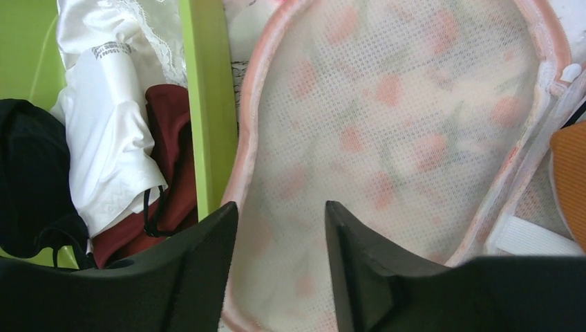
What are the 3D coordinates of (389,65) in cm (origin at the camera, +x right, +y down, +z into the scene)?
(6.9, -7.7, 21.9)

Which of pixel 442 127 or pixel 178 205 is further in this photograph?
pixel 178 205

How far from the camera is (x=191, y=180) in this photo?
23.7cm

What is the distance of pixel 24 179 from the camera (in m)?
0.259

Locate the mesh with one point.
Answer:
(386,104)

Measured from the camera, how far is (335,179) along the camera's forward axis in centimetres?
24.2

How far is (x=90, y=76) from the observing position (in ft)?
0.760

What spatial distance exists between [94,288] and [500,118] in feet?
0.754

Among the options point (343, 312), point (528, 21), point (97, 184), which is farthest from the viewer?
point (97, 184)

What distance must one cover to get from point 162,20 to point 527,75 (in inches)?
10.20

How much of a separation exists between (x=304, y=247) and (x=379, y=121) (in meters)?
0.121

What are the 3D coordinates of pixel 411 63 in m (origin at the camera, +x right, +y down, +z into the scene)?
(0.083, -0.076, 0.213)

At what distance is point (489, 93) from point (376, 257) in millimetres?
177

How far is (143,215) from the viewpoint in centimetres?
22.9

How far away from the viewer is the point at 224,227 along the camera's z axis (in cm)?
11.8

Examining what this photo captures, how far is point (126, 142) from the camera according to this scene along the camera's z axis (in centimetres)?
21.4

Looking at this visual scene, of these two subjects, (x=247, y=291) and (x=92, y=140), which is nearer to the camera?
(x=92, y=140)

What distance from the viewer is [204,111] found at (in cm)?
19.5

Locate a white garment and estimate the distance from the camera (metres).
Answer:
(110, 124), 0.216 metres
